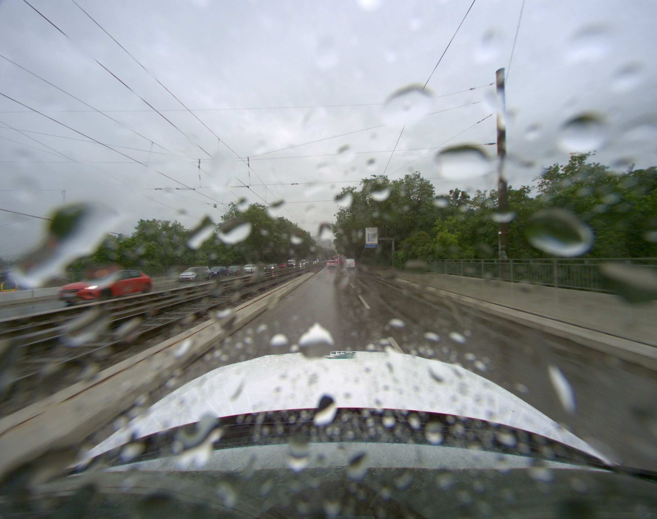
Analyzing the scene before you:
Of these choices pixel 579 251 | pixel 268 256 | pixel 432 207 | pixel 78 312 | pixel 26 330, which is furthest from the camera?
pixel 268 256

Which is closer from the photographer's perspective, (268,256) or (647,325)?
(647,325)

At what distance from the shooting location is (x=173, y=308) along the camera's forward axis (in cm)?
769

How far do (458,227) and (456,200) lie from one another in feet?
50.1

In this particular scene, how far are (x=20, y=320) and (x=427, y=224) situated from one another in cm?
3359

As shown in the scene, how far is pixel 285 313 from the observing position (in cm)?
706

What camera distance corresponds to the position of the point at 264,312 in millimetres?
7274

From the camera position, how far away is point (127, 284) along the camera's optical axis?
41.8ft

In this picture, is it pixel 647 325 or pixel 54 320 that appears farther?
pixel 54 320

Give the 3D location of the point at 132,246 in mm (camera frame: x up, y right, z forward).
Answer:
(1457, -25322, 30991)

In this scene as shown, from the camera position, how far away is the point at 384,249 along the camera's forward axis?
134 feet

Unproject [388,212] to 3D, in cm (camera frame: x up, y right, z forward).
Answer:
(716, 889, 3927)

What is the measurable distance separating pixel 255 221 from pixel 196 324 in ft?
171

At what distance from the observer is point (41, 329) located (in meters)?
5.60

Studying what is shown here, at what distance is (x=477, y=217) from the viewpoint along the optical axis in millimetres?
24993

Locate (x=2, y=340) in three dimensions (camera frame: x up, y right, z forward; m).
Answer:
(-1.60, -6.53, 4.86)

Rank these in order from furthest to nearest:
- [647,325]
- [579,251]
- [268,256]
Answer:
[268,256] > [579,251] > [647,325]

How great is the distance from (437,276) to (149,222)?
7752 cm

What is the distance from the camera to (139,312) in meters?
7.28

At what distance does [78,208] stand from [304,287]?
141ft

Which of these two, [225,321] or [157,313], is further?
[157,313]

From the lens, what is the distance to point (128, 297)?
11.3m

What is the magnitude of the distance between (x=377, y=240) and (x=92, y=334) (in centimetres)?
3576
